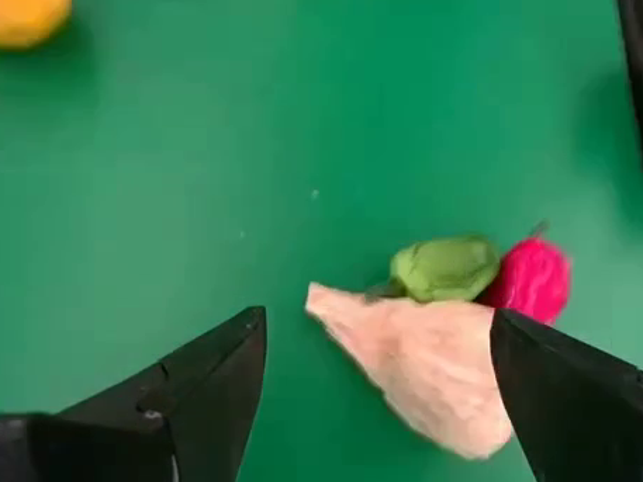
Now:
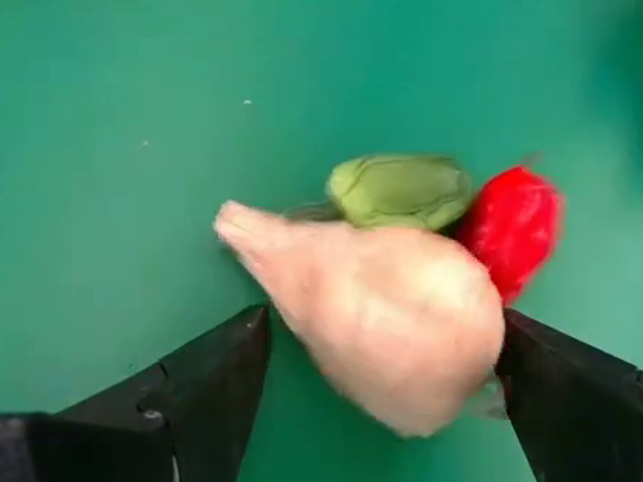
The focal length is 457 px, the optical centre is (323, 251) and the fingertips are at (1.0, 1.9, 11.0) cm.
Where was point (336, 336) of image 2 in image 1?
[410, 390]
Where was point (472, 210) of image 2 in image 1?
[500, 275]
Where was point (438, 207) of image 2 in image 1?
[476, 277]
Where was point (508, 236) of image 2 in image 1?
[531, 296]
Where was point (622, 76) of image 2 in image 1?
[606, 140]
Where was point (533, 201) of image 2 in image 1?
[548, 266]
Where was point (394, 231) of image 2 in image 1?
[451, 305]
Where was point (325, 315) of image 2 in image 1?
[400, 374]
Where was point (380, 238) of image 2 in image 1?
[442, 312]
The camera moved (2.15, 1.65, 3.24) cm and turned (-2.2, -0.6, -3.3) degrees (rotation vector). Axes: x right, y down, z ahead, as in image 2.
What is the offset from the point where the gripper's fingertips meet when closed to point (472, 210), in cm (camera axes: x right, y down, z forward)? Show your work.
Same point in image 1: (500, 275)
Lens distortion: small
With the camera's turn undone = (500, 275) rotated by (2.2, 0.6, 3.3) degrees = (504, 268)
Disparity in y = 268 - 210 = 58 px
Pixels from centre = 268 - 251 = 17 px
Depth = (focal length · move down - pixels from centre · move ahead) / disparity = (457 · 1.65 - 17 · 3.24) / 58 = (754.05 - 55.08) / 58 = 698.97 / 58 = 12.1 cm
Right of the camera = (x - centre x) · depth / focal length = (472 - 323) · 12.1 / 457 = 3.9 cm
Down from the camera = (y - centre y) · depth / focal length = (210 - 251) · 12.1 / 457 = -1.1 cm
Offset = (right, down, depth) - fingertips = (3.9, -1.1, 12.1) - (1.0, 1.9, 11.0) = (2.9, -3.0, 1.1) cm
If I closed now, would that point be between the fingertips? no
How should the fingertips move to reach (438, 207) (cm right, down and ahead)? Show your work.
Same point in image 1: (476, 277)
Lens distortion: small
With the camera's turn undone = (476, 277) rotated by (2.2, 0.6, 3.3) degrees = (480, 268)
Disparity in y = 268 - 207 = 61 px
Pixels from centre = 268 - 251 = 17 px
Depth = (focal length · move down - pixels from centre · move ahead) / disparity = (457 · 1.65 - 17 · 3.24) / 61 = (754.05 - 55.08) / 61 = 698.97 / 61 = 11.5 cm
Right of the camera = (x - centre x) · depth / focal length = (438 - 323) · 11.5 / 457 = 2.9 cm
Down from the camera = (y - centre y) · depth / focal length = (207 - 251) · 11.5 / 457 = -1.1 cm
Offset = (right, down, depth) - fingertips = (2.9, -1.1, 11.5) - (1.0, 1.9, 11.0) = (1.9, -3.0, 0.5) cm
If I closed now, would that point be between the fingertips? no
